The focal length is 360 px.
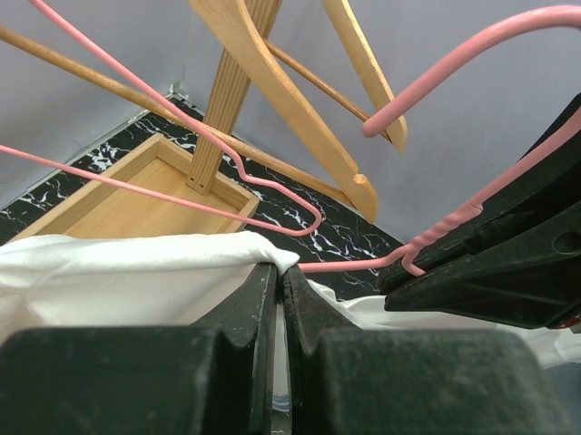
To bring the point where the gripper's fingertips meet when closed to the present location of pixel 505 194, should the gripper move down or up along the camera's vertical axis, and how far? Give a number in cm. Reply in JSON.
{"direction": "up", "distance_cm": 3.0}

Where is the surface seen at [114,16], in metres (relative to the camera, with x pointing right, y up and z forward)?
(-0.279, 0.337, 0.581)

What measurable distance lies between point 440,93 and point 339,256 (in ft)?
1.135

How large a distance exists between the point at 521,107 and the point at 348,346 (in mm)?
658

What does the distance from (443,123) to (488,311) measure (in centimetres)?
52.8

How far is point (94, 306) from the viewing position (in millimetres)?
163

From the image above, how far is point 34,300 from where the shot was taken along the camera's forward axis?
166mm

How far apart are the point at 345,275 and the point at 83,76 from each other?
55.2 cm

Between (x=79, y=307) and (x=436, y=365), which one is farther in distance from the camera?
(x=79, y=307)

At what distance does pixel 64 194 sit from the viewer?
59.9 centimetres

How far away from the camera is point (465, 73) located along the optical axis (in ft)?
1.831

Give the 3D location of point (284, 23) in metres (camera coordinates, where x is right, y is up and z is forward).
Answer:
(0.001, 0.359, 0.644)

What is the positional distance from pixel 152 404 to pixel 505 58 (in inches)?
25.52

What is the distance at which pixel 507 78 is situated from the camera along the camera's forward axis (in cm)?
53.3

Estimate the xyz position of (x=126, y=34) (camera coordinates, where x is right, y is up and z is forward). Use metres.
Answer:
(-0.279, 0.329, 0.624)

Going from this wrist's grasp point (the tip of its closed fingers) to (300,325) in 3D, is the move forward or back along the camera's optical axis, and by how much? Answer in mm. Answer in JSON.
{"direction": "back", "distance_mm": 72}

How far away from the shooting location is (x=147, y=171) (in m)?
0.672

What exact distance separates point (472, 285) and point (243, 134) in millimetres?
753

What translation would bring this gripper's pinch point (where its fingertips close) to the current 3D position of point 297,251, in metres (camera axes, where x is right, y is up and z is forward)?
(0.028, -0.042, 0.539)

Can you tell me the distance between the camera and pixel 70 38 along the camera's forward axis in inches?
20.92

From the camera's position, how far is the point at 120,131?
71.0 centimetres

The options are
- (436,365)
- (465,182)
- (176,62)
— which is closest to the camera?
(436,365)

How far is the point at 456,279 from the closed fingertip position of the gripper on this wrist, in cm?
7.9

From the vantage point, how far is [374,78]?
1.175 feet

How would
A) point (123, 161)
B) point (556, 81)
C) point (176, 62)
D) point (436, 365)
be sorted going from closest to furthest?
point (436, 365) → point (556, 81) → point (123, 161) → point (176, 62)

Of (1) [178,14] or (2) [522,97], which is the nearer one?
(2) [522,97]

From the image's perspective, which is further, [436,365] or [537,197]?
[537,197]
